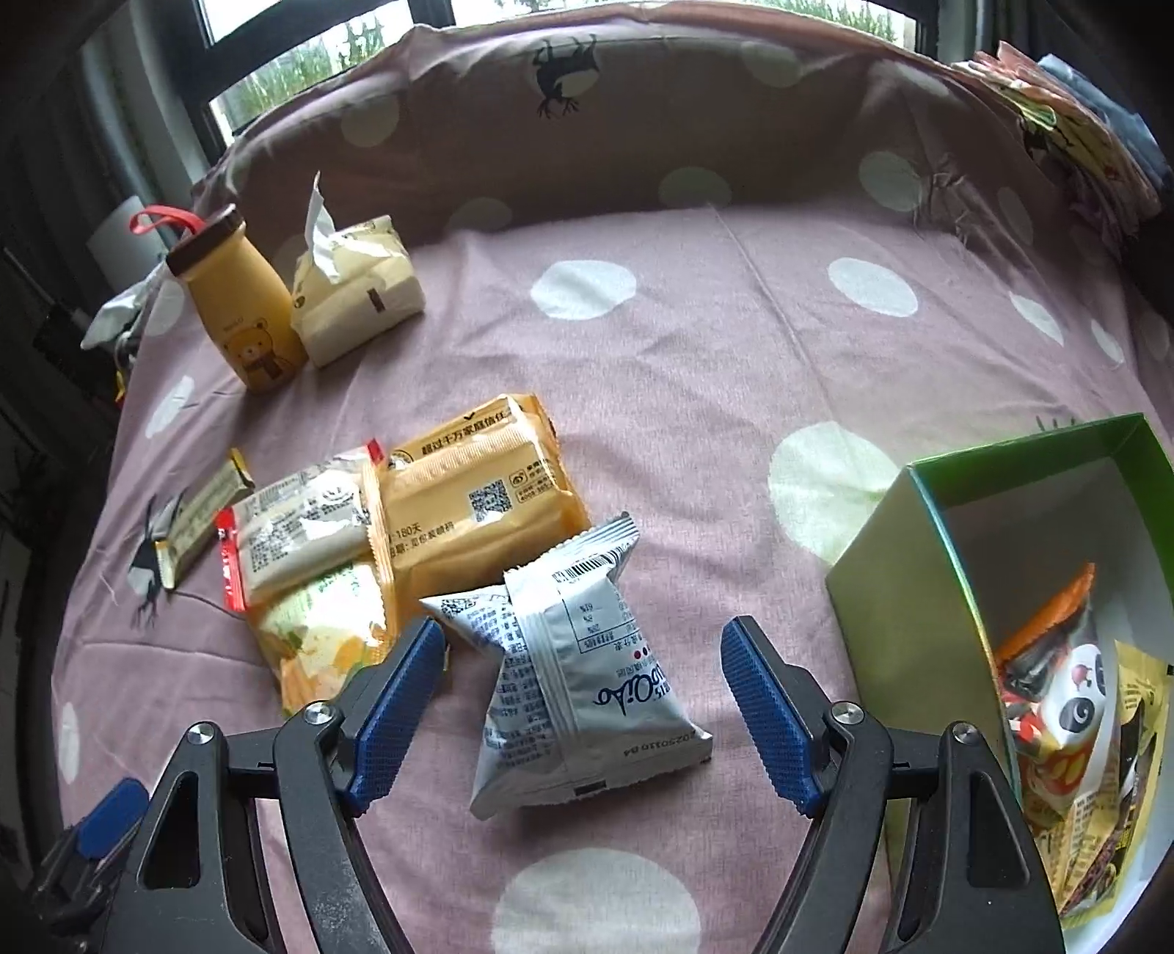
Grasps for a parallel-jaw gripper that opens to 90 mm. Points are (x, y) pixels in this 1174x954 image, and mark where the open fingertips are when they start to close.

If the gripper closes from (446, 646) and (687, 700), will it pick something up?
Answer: No

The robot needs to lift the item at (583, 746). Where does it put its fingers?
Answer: [[462, 702], [682, 629]]

